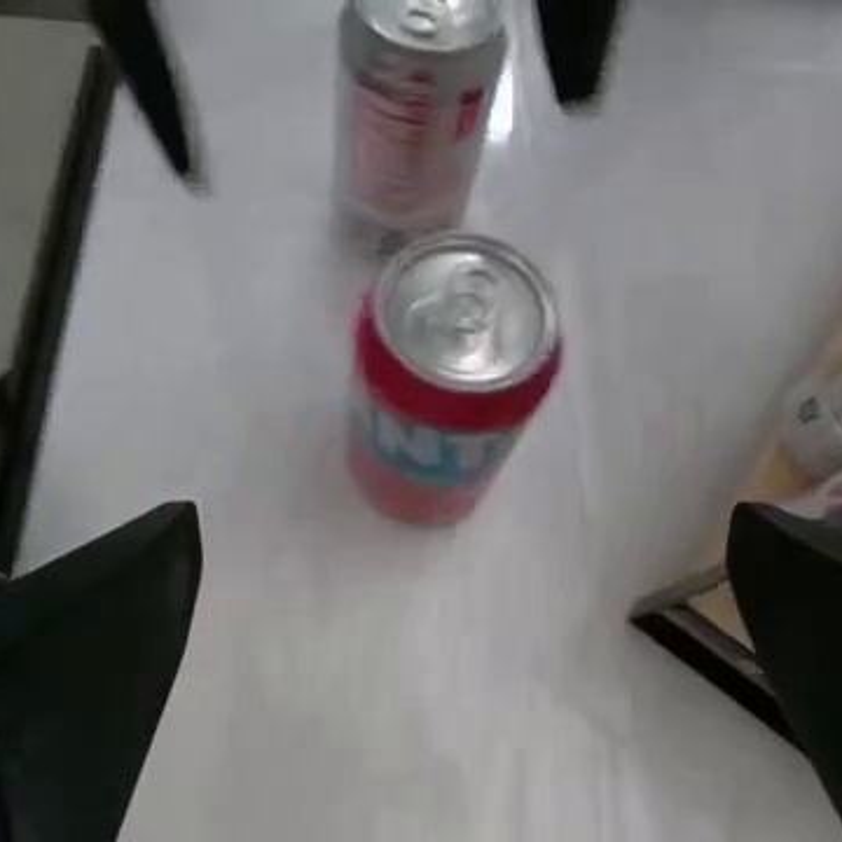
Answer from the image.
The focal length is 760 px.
Query: What forward advance puts the fingertips level with the red can seen at 454,373?
Result: 0.114 m
